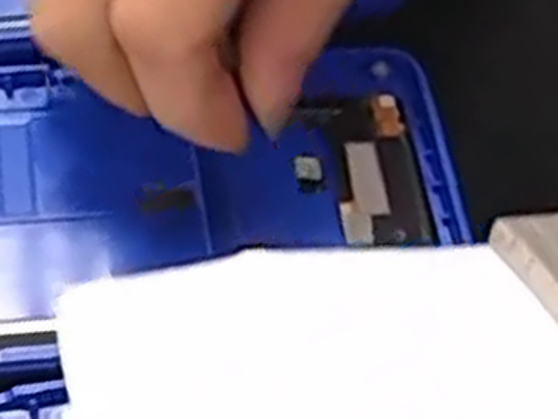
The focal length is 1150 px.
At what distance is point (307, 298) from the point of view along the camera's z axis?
0.633 feet

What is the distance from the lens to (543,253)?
204mm

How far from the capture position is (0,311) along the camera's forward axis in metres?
0.251

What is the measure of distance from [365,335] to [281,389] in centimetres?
1.9

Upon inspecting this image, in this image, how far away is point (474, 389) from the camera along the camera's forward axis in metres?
0.187

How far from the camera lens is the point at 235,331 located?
0.610ft

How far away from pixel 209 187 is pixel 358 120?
0.045 metres

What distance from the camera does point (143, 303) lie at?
0.184 metres

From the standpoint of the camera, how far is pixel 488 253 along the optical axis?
209 mm

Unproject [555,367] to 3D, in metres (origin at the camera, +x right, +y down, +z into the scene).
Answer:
(0.045, 0.026, 0.192)

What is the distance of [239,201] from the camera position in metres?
0.274

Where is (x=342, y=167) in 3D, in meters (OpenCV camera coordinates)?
(0.015, -0.010, 0.283)

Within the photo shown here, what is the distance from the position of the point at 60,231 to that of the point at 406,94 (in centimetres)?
9.6

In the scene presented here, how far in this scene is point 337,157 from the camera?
28.4 centimetres

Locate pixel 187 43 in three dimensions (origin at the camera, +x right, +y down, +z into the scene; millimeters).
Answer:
(-18, -32, 224)
